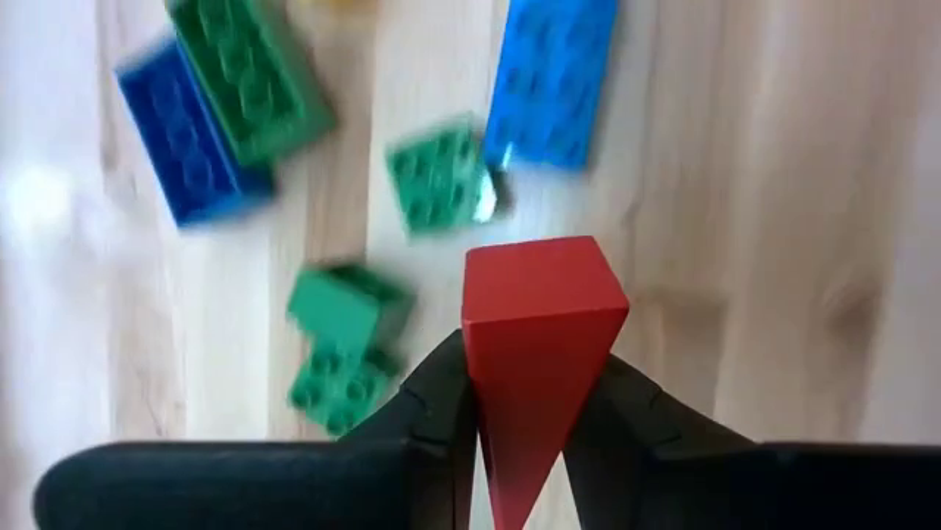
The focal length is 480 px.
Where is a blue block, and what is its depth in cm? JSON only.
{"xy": [213, 190], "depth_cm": 17.7}
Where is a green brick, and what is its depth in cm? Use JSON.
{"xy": [262, 90], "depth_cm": 16.9}
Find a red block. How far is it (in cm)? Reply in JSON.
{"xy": [544, 314], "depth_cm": 7.2}
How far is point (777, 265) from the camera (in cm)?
15.3
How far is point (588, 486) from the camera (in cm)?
7.7
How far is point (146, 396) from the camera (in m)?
0.22
